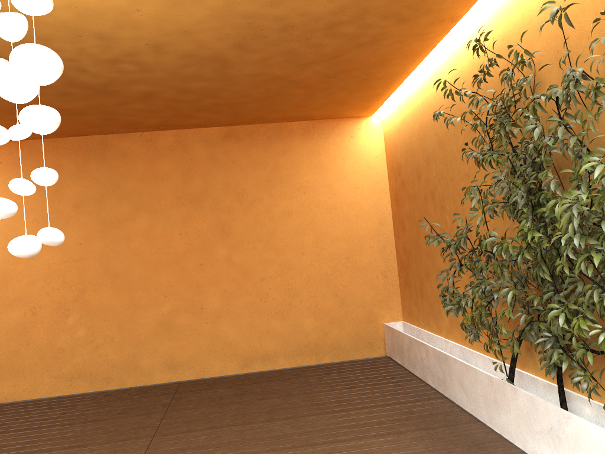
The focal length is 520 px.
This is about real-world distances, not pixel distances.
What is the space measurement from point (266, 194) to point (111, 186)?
183 cm

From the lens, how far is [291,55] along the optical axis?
4.30 m

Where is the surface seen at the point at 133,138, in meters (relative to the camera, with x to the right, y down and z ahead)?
(-2.03, -1.07, 6.30)

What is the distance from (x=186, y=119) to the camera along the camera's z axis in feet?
19.5

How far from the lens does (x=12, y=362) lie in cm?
601

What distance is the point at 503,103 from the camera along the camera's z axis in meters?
3.14

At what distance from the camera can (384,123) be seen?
21.5 ft

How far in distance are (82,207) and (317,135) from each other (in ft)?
9.71

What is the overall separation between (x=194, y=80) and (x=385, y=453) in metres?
3.41

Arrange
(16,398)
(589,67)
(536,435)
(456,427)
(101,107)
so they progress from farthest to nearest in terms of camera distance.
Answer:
(16,398), (101,107), (456,427), (536,435), (589,67)

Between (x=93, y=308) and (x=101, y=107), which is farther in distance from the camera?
(x=93, y=308)

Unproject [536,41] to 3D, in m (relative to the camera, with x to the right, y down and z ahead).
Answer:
(1.43, -1.13, 3.20)

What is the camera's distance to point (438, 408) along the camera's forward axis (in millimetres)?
4265

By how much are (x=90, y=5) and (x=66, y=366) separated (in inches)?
173

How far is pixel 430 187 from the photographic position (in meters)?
5.19

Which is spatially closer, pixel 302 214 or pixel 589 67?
pixel 589 67

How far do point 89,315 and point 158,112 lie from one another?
252cm

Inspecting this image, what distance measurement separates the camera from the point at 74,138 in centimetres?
622

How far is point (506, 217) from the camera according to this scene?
3.75 meters

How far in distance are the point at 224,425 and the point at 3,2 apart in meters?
3.42

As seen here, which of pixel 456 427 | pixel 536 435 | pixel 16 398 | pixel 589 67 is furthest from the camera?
pixel 16 398

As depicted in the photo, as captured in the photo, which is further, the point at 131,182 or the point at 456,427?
the point at 131,182

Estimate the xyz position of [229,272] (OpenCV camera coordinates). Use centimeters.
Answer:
(-88, 55, 634)
